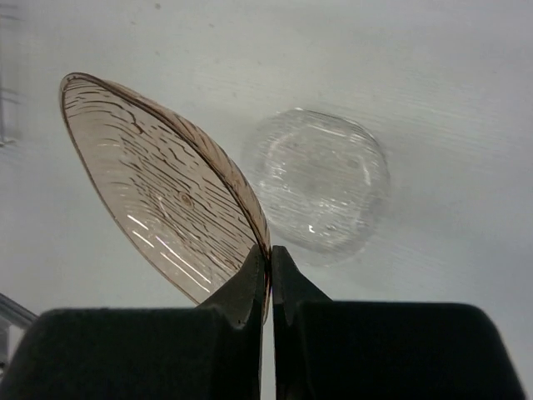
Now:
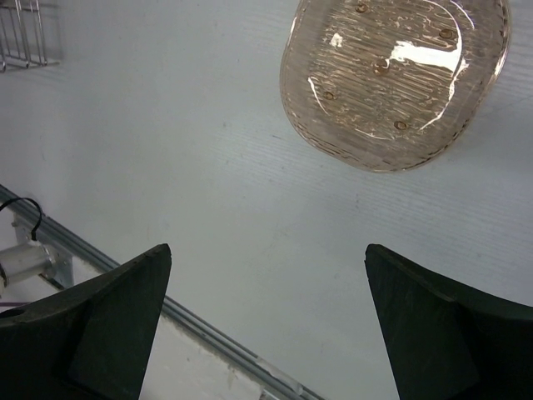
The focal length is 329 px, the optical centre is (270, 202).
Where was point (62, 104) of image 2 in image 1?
[13, 178]
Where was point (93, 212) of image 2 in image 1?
[39, 282]
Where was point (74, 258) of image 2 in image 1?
[12, 327]
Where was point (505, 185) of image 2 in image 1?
[392, 279]
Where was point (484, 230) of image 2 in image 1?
hidden
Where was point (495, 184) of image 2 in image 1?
[386, 278]
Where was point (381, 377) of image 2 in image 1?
out of view
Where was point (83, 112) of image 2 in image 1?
[36, 188]
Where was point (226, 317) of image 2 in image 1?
hidden
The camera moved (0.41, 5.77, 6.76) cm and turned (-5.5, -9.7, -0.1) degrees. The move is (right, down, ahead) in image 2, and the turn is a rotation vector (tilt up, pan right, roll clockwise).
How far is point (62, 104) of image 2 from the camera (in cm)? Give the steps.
In image 1: (13, 178)
Lens distortion: small
Corrected for the turn = (13, 178) rotated by (5.5, 9.7, 0.1) degrees = (91, 150)
Parallax in y = 150 − 104 = 46 px
Pixels from centre = 150 − 202 = -52 px
Depth = (focal length × move down − pixels from centre × move ahead) ÷ parallax = (329 × 5.77 − (-52) × 6.76) ÷ 46 = (1898.33 − (-351.52)) ÷ 46 = 2249.85 ÷ 46 = 48.9 cm
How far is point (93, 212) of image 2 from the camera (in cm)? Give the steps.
In image 1: (39, 282)
Lens distortion: small
Corrected for the turn = (39, 282) rotated by (5.5, 9.7, 0.1) degrees = (117, 243)
Parallax in y = 243 − 212 = 31 px
Pixels from centre = 243 − 202 = 41 px
Depth = (focal length × move down − pixels from centre × move ahead) ÷ parallax = (329 × 5.77 − 41 × 6.76) ÷ 31 = (1898.33 − 277.16) ÷ 31 = 1621.17 ÷ 31 = 52.3 cm
